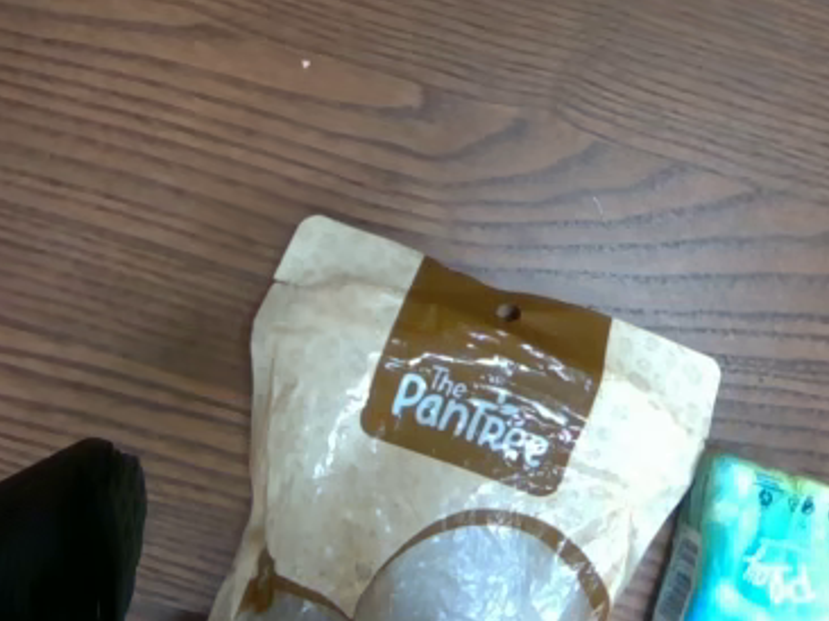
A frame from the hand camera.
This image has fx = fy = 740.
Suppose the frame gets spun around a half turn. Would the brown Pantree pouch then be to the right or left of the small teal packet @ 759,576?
right
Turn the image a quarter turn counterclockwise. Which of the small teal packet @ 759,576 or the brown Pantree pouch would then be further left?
the brown Pantree pouch
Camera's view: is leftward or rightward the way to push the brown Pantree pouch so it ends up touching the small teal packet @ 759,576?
rightward
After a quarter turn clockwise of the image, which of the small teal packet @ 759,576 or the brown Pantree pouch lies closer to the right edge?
the brown Pantree pouch
